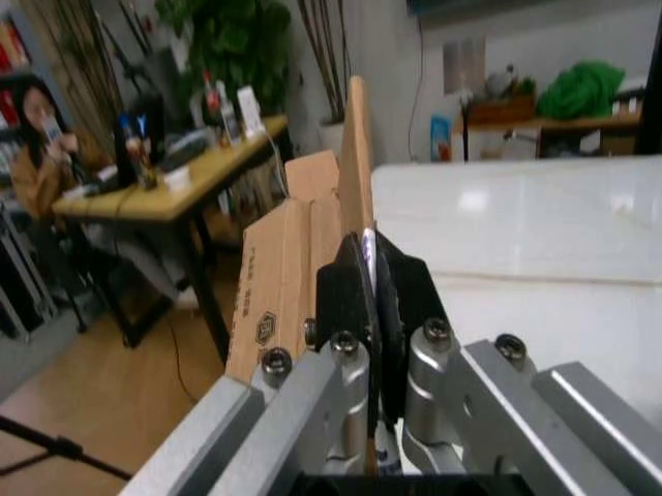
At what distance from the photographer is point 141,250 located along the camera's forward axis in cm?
189.9

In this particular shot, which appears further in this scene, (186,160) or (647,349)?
(186,160)

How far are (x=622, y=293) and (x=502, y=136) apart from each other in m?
1.67

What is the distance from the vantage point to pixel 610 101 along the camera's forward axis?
64.64 inches

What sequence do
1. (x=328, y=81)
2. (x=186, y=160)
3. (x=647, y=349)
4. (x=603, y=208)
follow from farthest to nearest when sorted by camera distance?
(x=328, y=81), (x=186, y=160), (x=603, y=208), (x=647, y=349)

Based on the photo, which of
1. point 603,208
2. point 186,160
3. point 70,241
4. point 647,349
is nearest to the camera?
point 647,349

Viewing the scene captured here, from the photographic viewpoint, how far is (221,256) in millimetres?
2510

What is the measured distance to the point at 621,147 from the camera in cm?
160.2

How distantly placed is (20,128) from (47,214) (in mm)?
512

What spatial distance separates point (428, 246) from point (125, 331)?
76.05 inches

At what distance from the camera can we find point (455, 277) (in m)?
0.53

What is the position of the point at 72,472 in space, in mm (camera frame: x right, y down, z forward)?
(-1143, 742, 1462)

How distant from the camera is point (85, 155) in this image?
1963 mm

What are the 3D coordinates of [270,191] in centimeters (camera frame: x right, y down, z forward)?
(-42.7, -31.0, 239.1)

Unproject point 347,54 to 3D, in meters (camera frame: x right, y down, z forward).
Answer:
(0.112, -0.996, 2.274)

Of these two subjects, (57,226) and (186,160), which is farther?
(57,226)

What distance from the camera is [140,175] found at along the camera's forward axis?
4.454 ft

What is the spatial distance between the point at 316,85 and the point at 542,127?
5.383 feet

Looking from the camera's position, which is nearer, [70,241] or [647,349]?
[647,349]

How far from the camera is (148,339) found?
200.7cm

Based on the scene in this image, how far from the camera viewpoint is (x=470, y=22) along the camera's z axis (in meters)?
2.05

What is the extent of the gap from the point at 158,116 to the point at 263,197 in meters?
0.80

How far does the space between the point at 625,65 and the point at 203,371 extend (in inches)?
99.95
